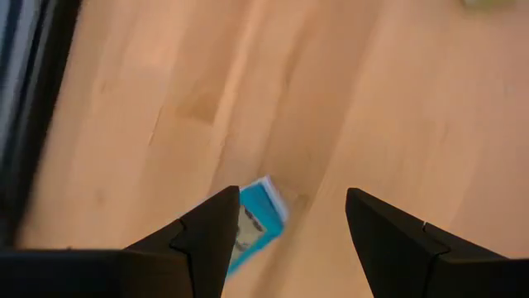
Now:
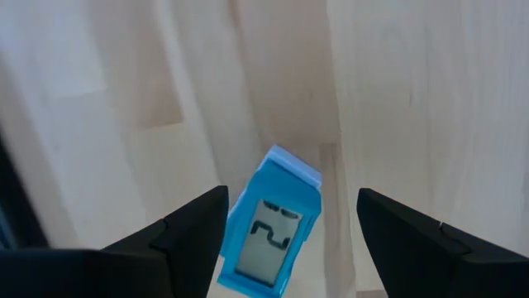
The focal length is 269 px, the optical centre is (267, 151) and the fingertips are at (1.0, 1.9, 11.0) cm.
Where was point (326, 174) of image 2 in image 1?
[293, 213]
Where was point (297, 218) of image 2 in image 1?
[261, 231]
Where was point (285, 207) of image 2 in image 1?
[257, 218]
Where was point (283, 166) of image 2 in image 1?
[266, 192]
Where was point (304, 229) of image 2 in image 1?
[263, 241]
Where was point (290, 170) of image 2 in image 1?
[269, 196]
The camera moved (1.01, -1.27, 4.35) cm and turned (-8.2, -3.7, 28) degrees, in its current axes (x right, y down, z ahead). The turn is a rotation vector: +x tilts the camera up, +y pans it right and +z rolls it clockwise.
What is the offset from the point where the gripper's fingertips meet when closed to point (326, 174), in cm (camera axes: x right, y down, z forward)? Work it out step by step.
Same point in image 1: (293, 213)
Lens distortion: small
Without the rotation = (293, 213) rotated by (8.2, 3.7, -28) degrees = (326, 152)
Parallax in y = 152 − 174 = -22 px
Pixels from centre = 152 − 151 = 1 px
Depth = (focal length × move down − pixels from centre × move ahead) / parallax = (269 × (-1.27) − 1 × 4.35) / (-22) = (-341.63 − 4.35) / (-22) = -345.98 / (-22) = 15.7 cm
Right of the camera = (x − centre x) × depth / focal length = (326 − 267) × 15.7 / 269 = 3.4 cm
Down from the camera = (y − centre y) × depth / focal length = (174 − 151) × 15.7 / 269 = 1.3 cm
Offset = (right, down, depth) − fingertips = (3.4, 1.3, 15.7) − (1.0, 1.9, 11.0) = (2.4, -0.6, 4.7) cm
Between the fingers? no
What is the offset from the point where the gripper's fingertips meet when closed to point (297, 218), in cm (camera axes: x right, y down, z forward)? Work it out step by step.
Same point in image 1: (261, 231)
Lens distortion: small
Without the rotation = (261, 231) rotated by (8.2, 3.7, -28) degrees = (306, 182)
Parallax in y = 182 − 218 = -36 px
Pixels from centre = 182 − 151 = 31 px
Depth = (focal length × move down − pixels from centre × move ahead) / parallax = (269 × (-1.27) − 31 × 4.35) / (-36) = (-341.63 − 134.85) / (-36) = -476.48 / (-36) = 13.2 cm
Right of the camera = (x − centre x) × depth / focal length = (297 − 267) × 13.2 / 269 = 1.5 cm
Down from the camera = (y − centre y) × depth / focal length = (218 − 151) × 13.2 / 269 = 3.3 cm
Offset = (right, down, depth) − fingertips = (1.5, 3.3, 13.2) − (1.0, 1.9, 11.0) = (0.5, 1.4, 2.2) cm
Between the fingers? no
